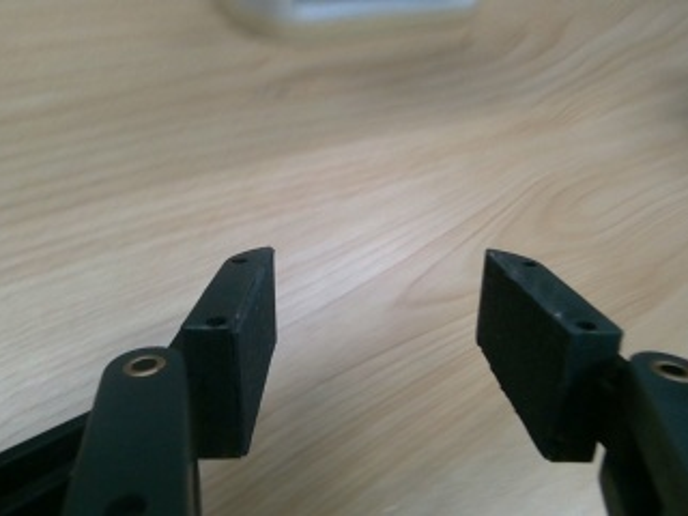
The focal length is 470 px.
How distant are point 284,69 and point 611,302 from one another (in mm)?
162

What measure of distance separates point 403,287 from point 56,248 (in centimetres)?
10.6

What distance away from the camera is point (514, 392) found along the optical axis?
0.087 metres

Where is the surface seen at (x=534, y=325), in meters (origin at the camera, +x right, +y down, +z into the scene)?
(0.032, 0.012, 0.080)

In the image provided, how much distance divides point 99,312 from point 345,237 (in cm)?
7.8

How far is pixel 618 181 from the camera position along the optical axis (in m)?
0.217

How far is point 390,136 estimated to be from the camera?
0.195 meters

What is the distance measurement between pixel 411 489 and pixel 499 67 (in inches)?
8.54

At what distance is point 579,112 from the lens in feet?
0.800

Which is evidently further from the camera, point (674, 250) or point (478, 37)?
point (478, 37)

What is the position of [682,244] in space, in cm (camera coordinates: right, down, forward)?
(14.5, -0.6, 20.2)

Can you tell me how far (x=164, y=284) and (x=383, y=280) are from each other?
0.224 feet

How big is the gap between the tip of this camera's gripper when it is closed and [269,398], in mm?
43

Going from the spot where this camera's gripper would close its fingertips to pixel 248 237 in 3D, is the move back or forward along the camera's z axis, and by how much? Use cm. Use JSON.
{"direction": "forward", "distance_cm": 3.8}

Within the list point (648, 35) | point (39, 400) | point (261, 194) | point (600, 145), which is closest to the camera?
point (39, 400)

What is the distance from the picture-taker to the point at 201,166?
0.527 ft

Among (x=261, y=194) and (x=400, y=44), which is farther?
(x=400, y=44)

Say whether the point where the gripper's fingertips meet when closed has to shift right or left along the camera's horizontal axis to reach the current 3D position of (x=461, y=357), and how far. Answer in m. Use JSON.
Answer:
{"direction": "right", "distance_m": 0.029}

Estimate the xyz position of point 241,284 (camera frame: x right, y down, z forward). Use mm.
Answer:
(-18, 5, 84)

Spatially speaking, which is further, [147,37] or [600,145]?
[600,145]

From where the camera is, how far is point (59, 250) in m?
0.132

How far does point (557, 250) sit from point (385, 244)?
7.0cm

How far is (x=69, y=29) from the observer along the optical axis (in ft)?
0.610

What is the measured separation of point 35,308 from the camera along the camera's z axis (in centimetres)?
12.1

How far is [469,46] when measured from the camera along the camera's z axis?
25.5 cm

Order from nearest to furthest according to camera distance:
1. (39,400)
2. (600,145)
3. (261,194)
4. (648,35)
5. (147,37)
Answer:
1. (39,400)
2. (261,194)
3. (147,37)
4. (600,145)
5. (648,35)

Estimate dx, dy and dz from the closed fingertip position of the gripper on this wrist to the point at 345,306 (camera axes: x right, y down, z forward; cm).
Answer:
(-0.7, 0.9, 3.3)
